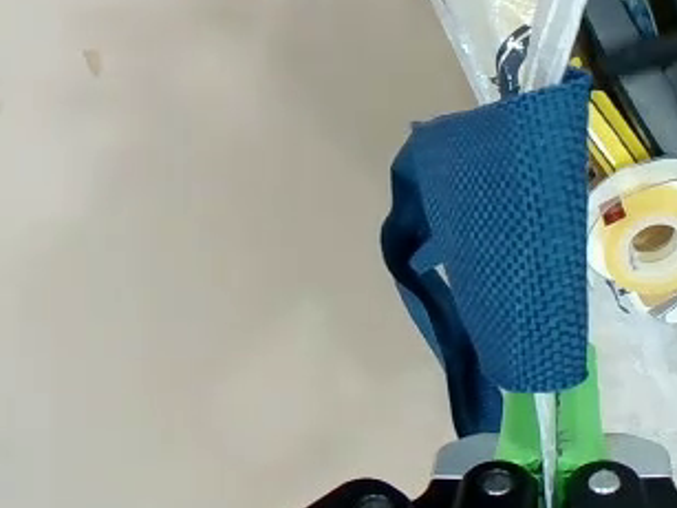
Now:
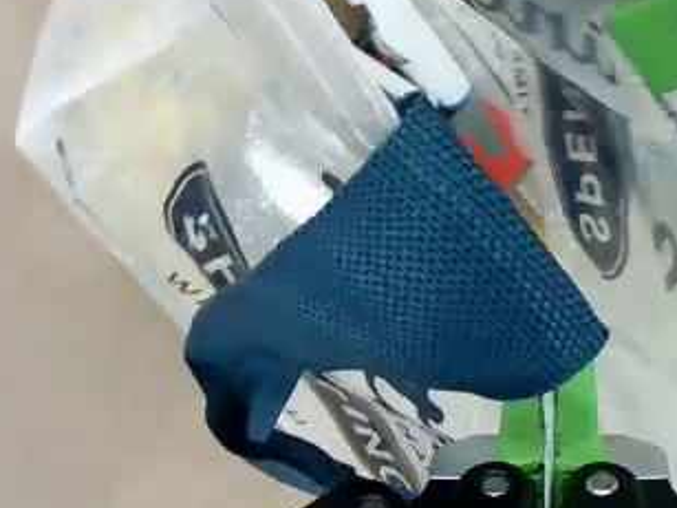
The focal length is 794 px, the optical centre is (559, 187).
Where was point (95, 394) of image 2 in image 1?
[372, 142]
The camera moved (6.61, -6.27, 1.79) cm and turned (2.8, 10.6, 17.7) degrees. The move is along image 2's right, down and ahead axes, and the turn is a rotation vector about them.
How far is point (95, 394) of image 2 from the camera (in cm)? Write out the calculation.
Match in image 1: (372, 142)
Lens distortion: too large to triangulate
Estimated depth ≈ 32.0 cm
